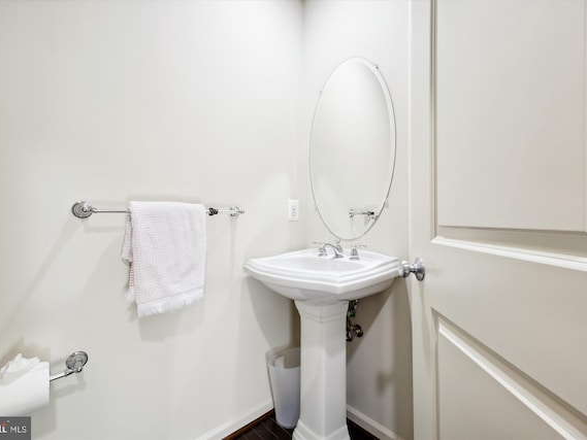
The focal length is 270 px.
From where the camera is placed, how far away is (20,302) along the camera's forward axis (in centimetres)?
84

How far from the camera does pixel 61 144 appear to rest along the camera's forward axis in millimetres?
906

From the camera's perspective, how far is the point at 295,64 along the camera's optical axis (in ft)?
5.38

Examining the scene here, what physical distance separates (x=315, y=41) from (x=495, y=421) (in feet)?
6.02

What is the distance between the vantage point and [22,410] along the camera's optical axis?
0.75 metres

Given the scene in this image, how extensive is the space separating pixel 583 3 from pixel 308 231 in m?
1.39

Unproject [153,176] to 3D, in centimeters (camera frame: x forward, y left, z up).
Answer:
(109, 58, 18)

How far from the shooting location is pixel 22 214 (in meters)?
0.84

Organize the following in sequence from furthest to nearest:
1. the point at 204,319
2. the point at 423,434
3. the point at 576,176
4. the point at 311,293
the point at 204,319 → the point at 311,293 → the point at 423,434 → the point at 576,176

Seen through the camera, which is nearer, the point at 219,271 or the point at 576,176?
the point at 576,176

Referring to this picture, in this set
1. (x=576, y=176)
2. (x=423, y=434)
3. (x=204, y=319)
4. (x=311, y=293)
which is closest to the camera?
(x=576, y=176)

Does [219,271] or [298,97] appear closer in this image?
[219,271]

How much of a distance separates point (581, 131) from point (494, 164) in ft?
0.48

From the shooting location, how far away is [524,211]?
439 millimetres

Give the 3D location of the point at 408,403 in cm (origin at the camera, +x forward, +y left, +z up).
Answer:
(119, -50, -81)

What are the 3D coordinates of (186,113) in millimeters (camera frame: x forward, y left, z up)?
(1186, 479, 474)

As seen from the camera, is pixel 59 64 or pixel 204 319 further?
pixel 204 319

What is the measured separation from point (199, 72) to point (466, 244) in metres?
1.27

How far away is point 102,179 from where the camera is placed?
0.98 meters

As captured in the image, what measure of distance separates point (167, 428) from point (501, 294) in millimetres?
1345

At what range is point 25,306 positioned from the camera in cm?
85

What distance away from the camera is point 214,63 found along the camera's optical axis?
1279 millimetres

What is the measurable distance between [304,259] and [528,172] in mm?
1067
